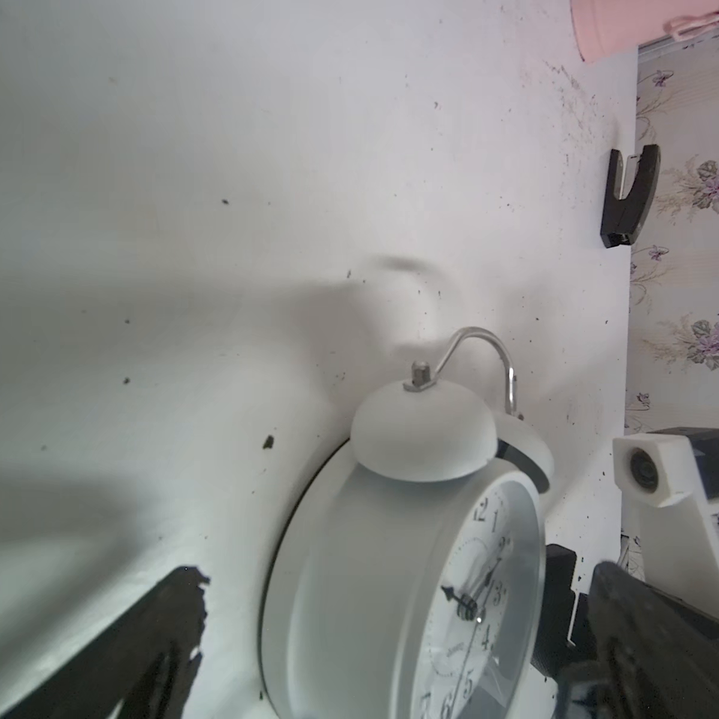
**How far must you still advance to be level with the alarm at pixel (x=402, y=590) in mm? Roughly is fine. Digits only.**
9

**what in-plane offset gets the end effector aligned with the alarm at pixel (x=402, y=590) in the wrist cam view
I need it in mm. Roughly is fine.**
right: 1, down: 15

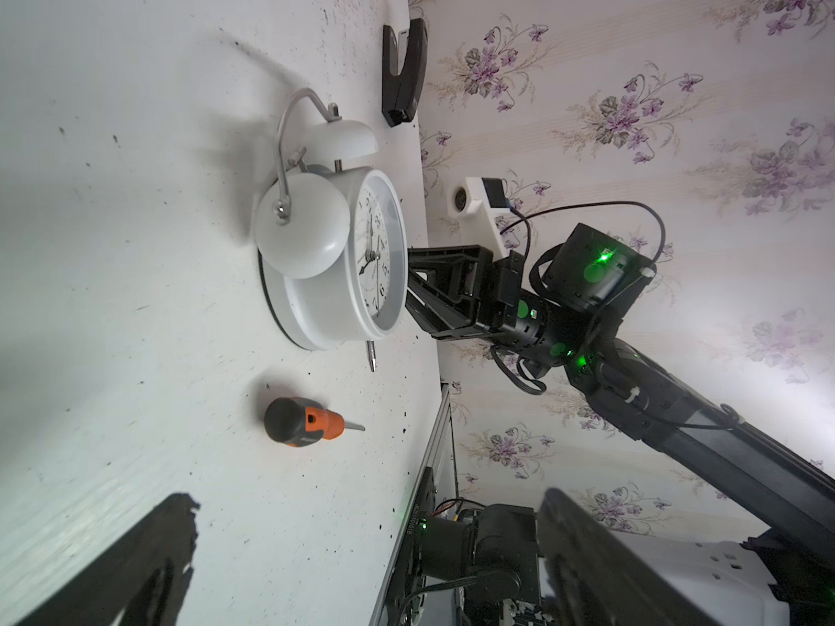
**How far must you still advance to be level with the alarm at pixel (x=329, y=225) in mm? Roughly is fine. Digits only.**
98

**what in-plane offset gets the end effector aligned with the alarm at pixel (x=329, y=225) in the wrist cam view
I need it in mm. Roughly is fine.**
left: 17, up: 47

